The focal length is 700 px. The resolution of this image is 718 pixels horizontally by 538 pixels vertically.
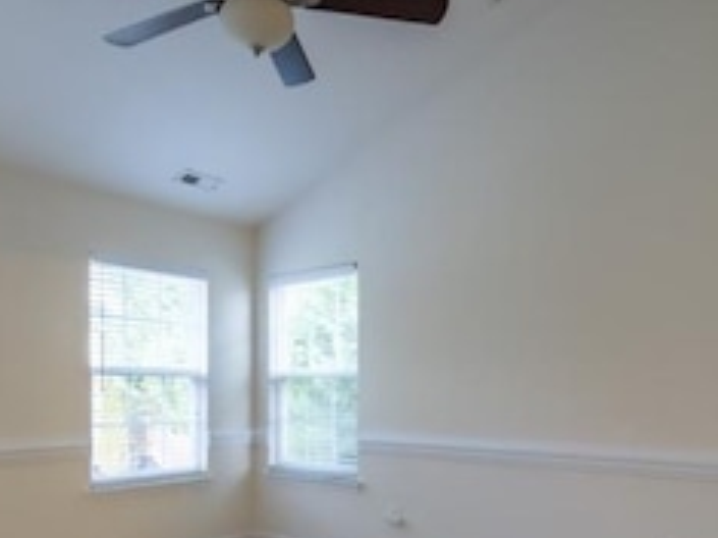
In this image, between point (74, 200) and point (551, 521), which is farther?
point (74, 200)

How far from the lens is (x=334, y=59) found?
3942 millimetres

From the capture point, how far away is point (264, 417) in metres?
5.21

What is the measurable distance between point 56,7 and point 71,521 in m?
2.79

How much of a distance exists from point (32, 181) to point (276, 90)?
1548 mm

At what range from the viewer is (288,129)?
437 centimetres

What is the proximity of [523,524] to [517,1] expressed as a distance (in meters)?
2.74

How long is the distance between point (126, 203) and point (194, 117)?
96cm

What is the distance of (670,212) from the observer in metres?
3.53

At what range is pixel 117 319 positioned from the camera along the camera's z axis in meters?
4.54

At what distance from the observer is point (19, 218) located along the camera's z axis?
4.10 m

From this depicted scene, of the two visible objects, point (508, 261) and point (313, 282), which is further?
point (313, 282)

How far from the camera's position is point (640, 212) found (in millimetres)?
3620

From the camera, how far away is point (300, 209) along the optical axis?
5151 millimetres

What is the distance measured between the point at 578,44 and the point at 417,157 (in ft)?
3.53

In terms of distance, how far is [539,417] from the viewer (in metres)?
3.78

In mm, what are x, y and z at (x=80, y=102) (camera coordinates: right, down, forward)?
(-1420, -790, 3724)

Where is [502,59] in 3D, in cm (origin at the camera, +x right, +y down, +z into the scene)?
(78, -109, 422)

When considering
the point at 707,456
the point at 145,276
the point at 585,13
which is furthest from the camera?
the point at 145,276

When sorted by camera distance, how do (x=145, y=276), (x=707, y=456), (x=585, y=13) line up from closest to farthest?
(x=707, y=456), (x=585, y=13), (x=145, y=276)

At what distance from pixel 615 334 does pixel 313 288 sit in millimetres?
2237

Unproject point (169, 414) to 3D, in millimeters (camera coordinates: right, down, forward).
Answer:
(-1329, 1041, 4717)

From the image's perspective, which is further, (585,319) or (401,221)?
(401,221)
